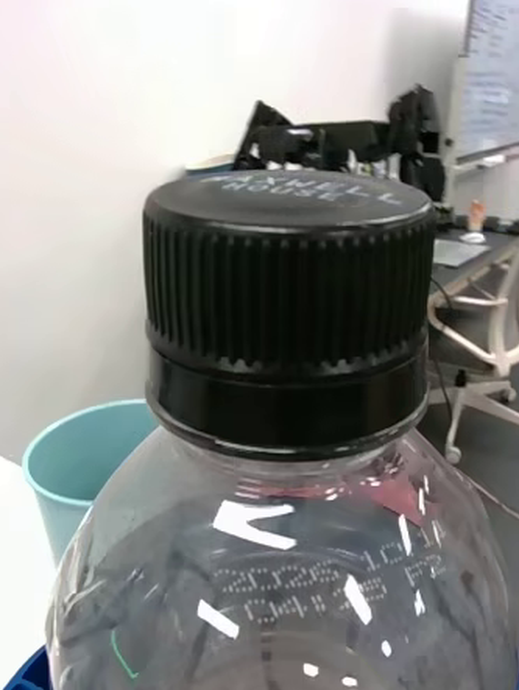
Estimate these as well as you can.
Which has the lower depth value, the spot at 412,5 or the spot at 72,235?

The spot at 72,235

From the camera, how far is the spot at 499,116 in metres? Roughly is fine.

3.6 metres

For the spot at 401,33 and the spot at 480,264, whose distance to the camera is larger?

The spot at 401,33

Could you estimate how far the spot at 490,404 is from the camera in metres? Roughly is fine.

2.5 metres

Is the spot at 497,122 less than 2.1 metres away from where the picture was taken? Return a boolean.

False

